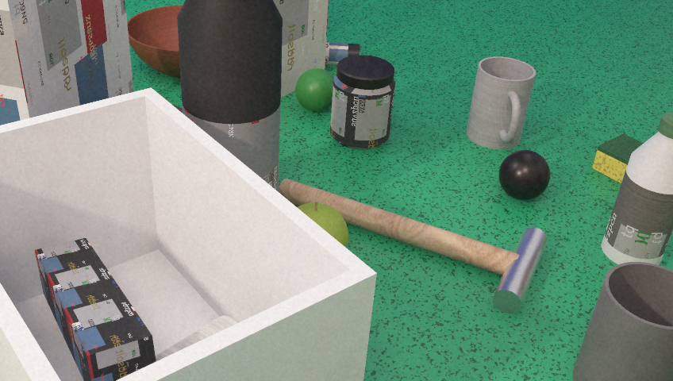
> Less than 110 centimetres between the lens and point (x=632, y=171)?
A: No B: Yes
B
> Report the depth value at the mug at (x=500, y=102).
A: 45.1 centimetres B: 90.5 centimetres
B
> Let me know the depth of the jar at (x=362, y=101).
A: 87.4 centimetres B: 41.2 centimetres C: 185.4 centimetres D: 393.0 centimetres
A
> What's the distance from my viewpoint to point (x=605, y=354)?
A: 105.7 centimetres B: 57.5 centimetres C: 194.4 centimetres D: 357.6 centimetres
B
